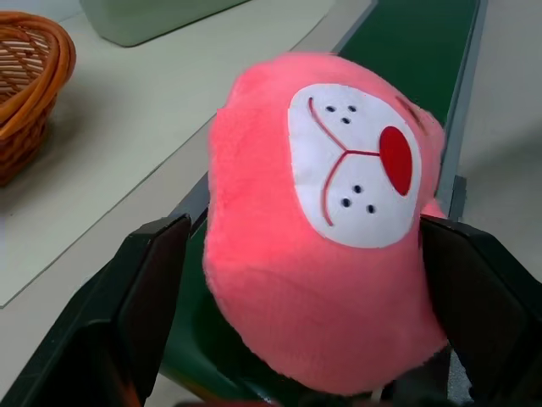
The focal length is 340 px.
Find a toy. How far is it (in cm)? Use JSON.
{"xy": [324, 167], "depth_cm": 8.3}
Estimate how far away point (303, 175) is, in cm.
8.1
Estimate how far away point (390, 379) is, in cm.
8.0
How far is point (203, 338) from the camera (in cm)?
10.2
